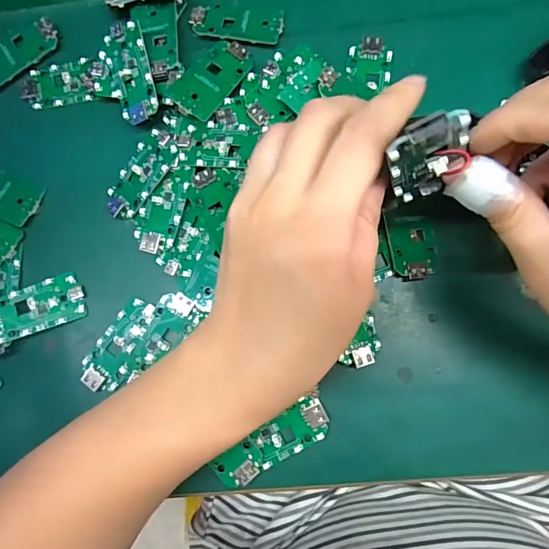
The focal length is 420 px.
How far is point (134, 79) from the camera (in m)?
0.278
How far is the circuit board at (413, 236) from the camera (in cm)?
26.2
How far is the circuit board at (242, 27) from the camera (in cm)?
29.3
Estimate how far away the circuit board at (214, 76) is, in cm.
28.2
